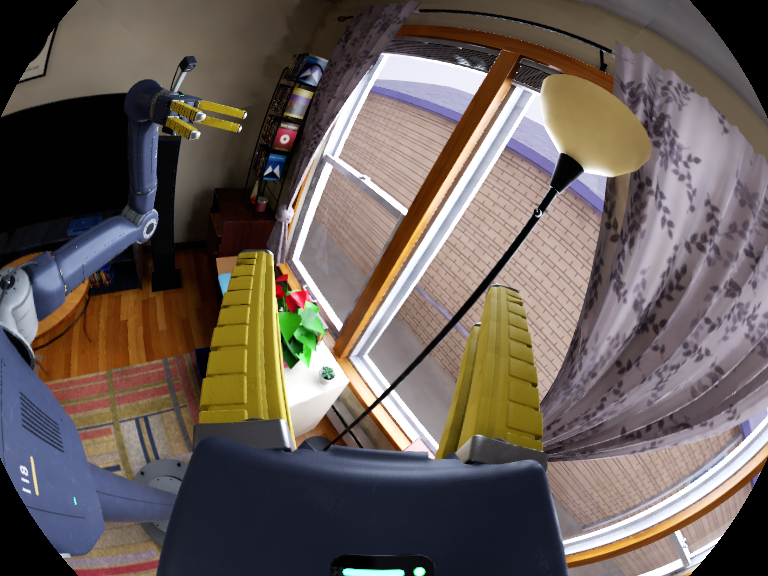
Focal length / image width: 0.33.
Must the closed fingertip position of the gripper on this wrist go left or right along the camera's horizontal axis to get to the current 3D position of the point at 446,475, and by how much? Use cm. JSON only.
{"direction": "right", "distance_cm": 1.7}

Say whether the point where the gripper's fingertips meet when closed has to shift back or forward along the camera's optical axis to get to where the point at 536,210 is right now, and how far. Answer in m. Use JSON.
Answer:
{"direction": "forward", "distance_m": 0.243}

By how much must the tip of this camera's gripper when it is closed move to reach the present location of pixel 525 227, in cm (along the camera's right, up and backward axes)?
(27.8, 12.3, -28.4)

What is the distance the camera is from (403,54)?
2.653ft

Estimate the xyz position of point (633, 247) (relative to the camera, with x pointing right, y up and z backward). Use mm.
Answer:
(566, 92, -369)

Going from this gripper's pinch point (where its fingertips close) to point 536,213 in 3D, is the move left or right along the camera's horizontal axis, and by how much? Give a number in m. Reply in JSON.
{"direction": "right", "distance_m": 0.282}

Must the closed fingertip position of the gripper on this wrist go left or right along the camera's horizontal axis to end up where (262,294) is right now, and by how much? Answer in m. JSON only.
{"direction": "left", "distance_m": 0.047}

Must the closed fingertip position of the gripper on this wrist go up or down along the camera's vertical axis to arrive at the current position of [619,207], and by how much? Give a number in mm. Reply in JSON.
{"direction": "up", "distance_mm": 190}

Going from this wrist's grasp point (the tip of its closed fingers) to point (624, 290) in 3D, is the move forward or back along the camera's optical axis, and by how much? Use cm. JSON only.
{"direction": "forward", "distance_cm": 25.1}

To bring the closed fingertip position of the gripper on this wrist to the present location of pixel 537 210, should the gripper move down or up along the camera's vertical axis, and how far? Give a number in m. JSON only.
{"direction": "up", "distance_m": 0.147}

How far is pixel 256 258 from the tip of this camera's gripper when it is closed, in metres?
0.072

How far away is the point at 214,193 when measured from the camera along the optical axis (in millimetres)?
1637

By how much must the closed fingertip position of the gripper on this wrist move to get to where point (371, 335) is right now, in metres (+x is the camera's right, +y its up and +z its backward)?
(-0.063, -0.243, -1.161)

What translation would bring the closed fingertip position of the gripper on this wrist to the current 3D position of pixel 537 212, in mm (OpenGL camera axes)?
(283, 143, -243)

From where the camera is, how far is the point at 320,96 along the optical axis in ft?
3.498

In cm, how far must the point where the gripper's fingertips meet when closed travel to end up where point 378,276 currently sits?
92.5

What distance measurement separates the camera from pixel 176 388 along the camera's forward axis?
1.106m

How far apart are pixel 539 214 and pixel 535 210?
0.41 inches
